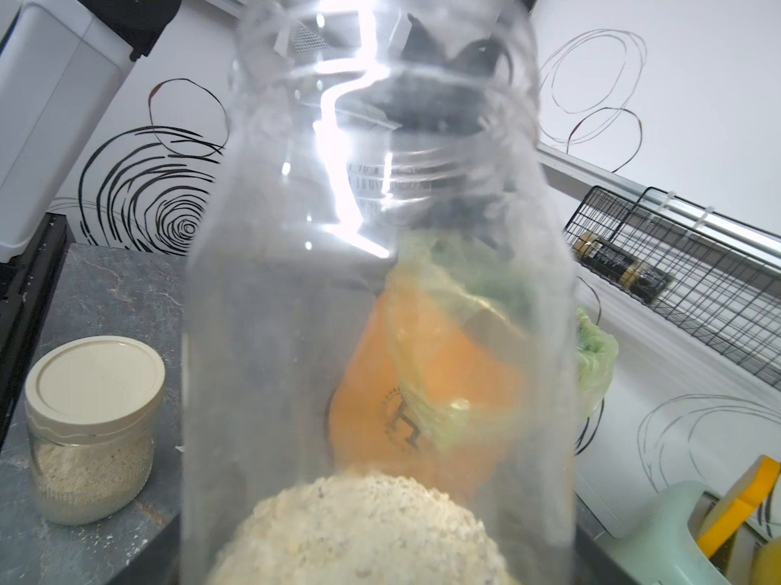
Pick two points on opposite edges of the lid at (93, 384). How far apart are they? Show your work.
Actual span ≈ 7.9 cm
Edge pixels: (88, 337), (101, 441)
Span in the image = sqrt((101 - 88)^2 + (441 - 337)^2) = 105 px
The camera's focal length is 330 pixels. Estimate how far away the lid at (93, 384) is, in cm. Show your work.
Depth = focal length * actual span / span in the image = 330 * 7.9 / 105 = 24.8 cm
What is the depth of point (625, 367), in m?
0.55
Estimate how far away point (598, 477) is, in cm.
56.0
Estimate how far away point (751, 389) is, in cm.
43.4
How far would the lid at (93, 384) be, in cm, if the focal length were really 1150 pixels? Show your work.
Depth = focal length * actual span / span in the image = 1150 * 7.9 / 105 = 86.5 cm
